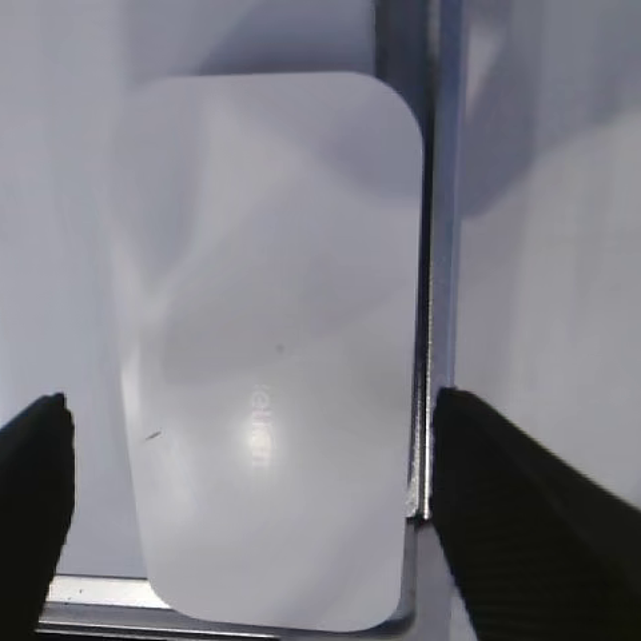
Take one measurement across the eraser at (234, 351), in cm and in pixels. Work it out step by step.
Physical size ≈ 6.3 cm
Edge pixels: (120, 351), (413, 351)
Size in pixels = 413 − 120 = 293 px
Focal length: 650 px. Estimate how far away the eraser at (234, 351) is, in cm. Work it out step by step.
Distance from the camera = focal length × physical size / size in pixels = 650 × 6.3 / 293 = 14.0 cm
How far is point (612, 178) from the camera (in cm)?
15.5
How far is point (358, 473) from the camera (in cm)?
14.6
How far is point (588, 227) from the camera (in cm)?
15.9
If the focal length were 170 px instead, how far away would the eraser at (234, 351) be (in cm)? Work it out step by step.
Distance from the camera = focal length × physical size / size in pixels = 170 × 6.3 / 293 = 3.7 cm
